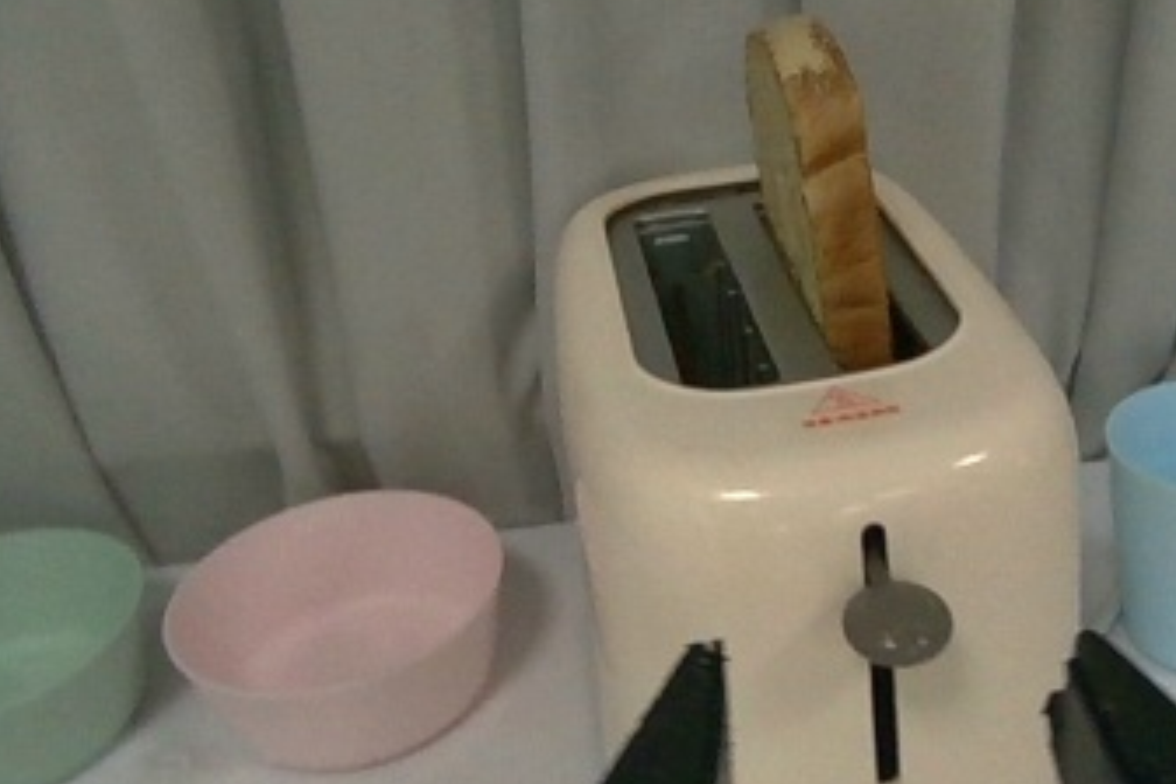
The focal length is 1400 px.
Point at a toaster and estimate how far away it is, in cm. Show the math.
Pixel: (824, 547)
Edges: (592, 591), (1076, 516)
Size in the image = sqrt((1076 - 592)^2 + (591 - 516)^2) = 490 px
Physical size ≈ 12.4 cm
Depth = focal length * physical size / size in the image = 1400 * 12.4 / 490 = 35.4 cm
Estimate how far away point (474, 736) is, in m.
0.48
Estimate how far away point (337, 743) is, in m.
0.46
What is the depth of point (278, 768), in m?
0.48
